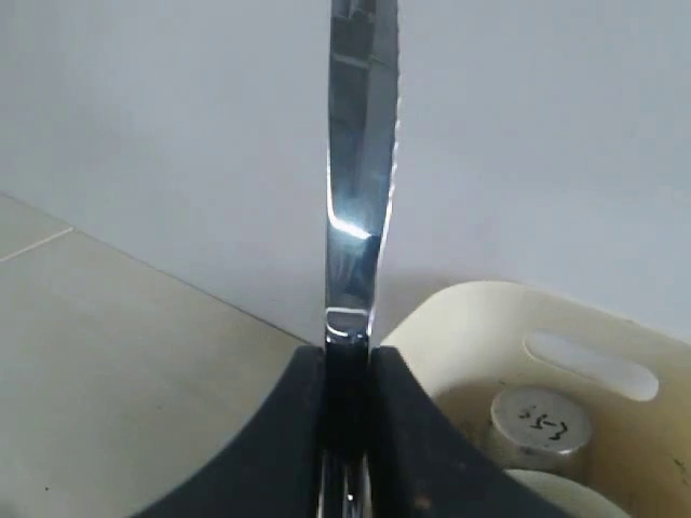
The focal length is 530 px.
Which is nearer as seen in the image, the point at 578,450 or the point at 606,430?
the point at 578,450

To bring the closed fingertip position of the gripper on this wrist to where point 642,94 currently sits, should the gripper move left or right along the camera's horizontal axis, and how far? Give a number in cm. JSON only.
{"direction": "right", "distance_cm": 13.9}

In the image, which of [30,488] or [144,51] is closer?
[30,488]

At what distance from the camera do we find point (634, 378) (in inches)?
12.32

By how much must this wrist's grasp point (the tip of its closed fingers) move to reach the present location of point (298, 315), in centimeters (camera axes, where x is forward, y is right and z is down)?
(36.8, -4.3, 3.8)

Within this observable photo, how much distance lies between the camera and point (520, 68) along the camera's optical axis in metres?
0.280

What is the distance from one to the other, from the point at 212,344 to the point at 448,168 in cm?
28.8

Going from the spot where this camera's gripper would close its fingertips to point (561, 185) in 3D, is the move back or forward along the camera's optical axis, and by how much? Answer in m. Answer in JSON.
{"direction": "forward", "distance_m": 0.174}

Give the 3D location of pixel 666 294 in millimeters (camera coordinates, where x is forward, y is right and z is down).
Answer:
(285, 172, 30)

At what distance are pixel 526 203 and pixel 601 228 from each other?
1.65 inches

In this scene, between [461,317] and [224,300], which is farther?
[224,300]

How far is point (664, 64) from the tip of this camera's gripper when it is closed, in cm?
21.9

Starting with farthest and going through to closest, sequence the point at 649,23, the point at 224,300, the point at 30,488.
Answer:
the point at 224,300, the point at 30,488, the point at 649,23

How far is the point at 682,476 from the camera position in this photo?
30.3cm

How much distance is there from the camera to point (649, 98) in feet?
0.825

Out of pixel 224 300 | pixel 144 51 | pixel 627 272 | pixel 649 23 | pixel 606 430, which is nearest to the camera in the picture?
pixel 649 23

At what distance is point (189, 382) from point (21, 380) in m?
0.146

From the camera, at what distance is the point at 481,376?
0.362 metres

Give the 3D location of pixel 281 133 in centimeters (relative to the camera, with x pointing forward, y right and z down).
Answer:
(40.1, -4.7, -7.8)

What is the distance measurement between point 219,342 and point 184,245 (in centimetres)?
11.4

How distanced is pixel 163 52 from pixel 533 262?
0.329 meters

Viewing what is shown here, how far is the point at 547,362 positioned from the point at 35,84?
0.577m

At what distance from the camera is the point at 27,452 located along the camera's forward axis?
1.311 ft

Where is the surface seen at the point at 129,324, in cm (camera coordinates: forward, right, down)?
(52.4, -21.0, 8.5)

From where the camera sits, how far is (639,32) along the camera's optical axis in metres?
0.242

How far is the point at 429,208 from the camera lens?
35.2 centimetres

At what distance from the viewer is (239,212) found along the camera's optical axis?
0.473 m
